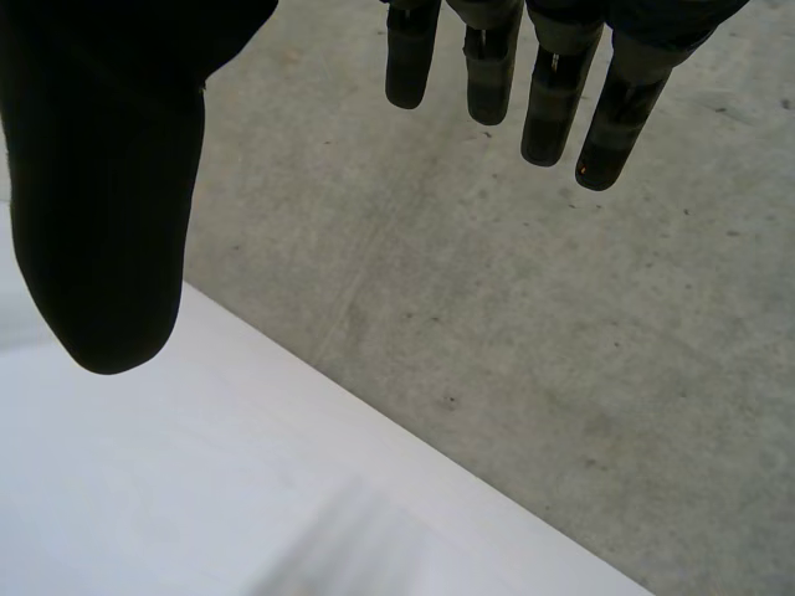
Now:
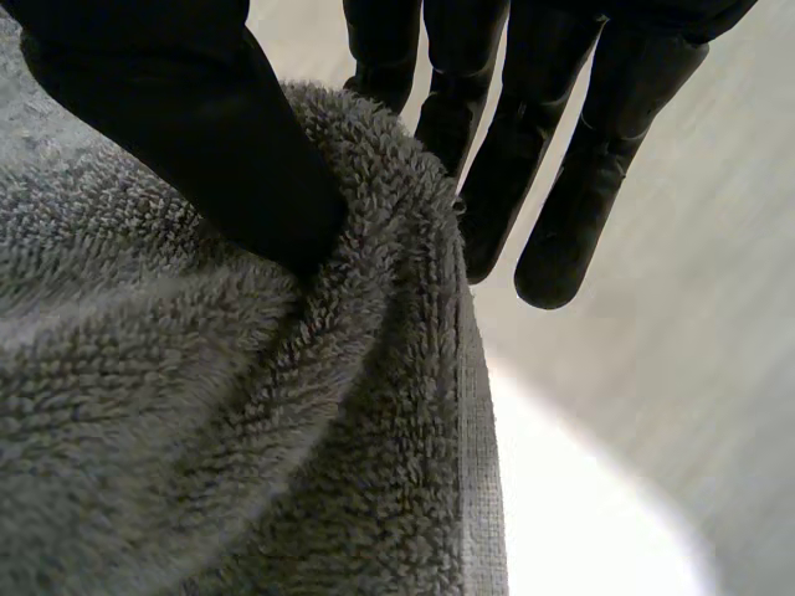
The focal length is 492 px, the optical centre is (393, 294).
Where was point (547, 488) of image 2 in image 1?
out of view
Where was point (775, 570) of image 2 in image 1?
out of view
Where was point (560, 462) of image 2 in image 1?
out of view
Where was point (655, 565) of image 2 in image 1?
out of view
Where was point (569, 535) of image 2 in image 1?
out of view
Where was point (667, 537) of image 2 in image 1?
out of view
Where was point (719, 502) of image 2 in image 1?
out of view
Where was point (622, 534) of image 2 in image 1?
out of view
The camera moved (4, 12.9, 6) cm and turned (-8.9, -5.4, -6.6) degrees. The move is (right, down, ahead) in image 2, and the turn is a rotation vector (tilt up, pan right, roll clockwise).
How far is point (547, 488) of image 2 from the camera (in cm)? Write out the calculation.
Match in image 1: out of view, so can't triangulate
Estimated depth ≈ 41.5 cm
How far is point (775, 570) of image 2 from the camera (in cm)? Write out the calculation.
Match in image 1: out of view, so can't triangulate
Estimated depth ≈ 56.1 cm
